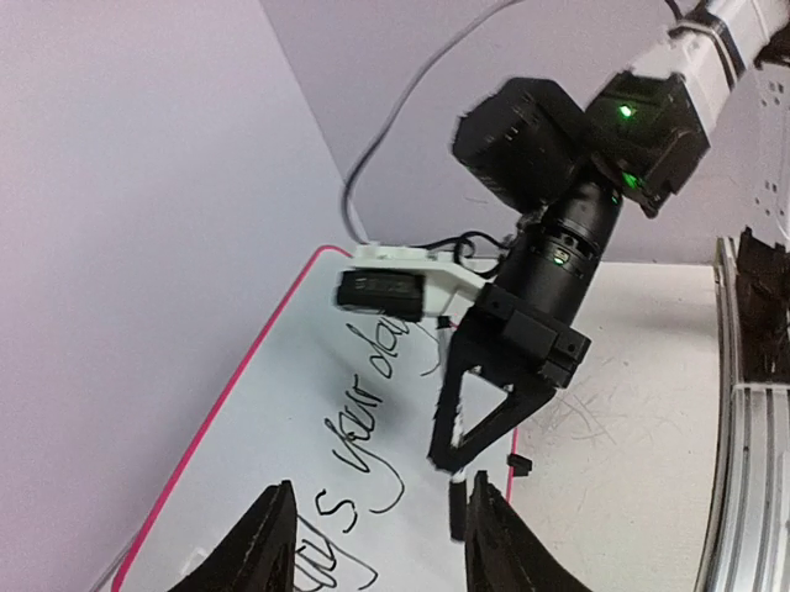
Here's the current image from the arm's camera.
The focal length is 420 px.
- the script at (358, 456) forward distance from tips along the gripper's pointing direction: 18.1 centimeters
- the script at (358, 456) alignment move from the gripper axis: left 2.3 centimeters and down 18.7 centimeters
